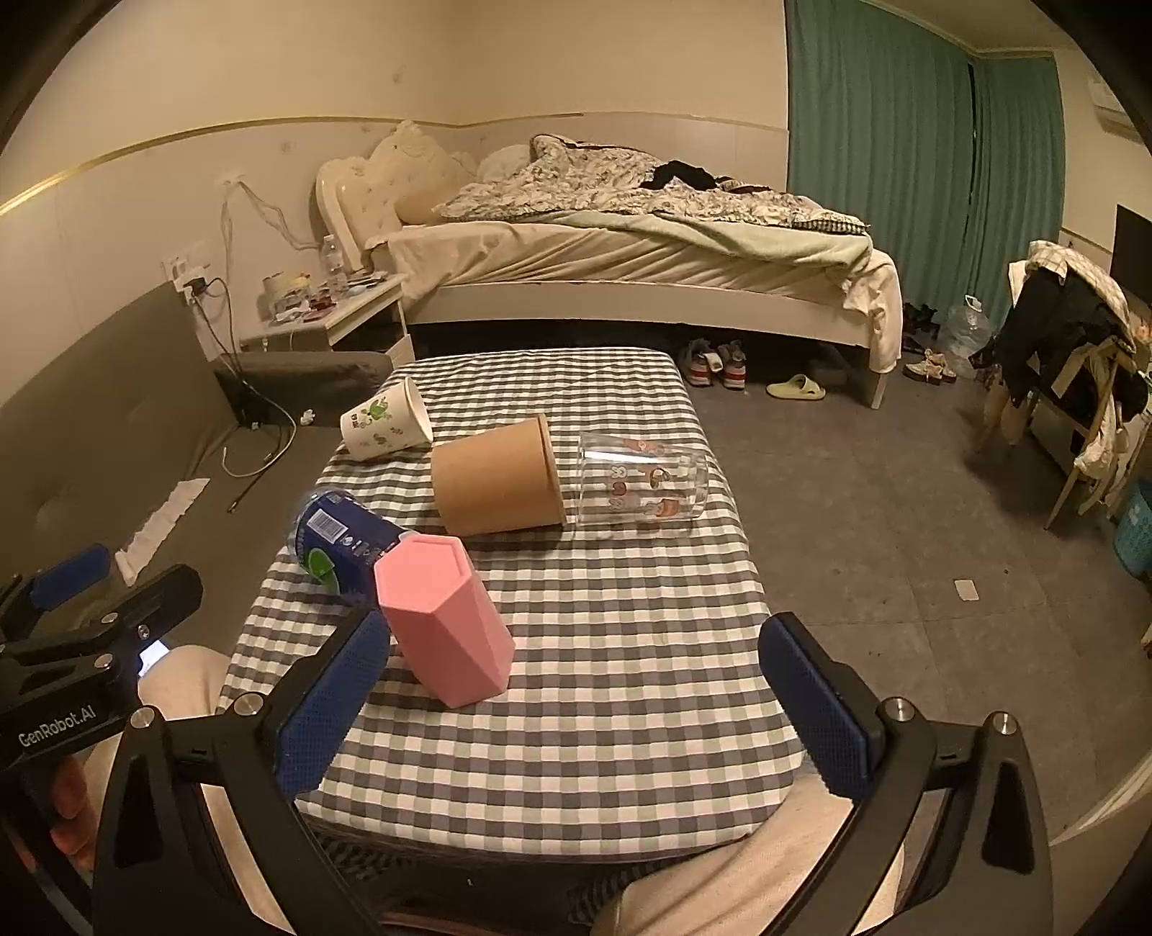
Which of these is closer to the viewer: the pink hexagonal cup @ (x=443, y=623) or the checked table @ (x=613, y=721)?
The pink hexagonal cup
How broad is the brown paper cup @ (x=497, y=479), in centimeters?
8.7 cm
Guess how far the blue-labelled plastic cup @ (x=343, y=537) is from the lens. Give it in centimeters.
25.8 cm
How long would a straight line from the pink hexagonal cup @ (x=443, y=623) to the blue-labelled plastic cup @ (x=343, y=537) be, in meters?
0.116 m
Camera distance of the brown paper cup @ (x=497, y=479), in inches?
11.8 in
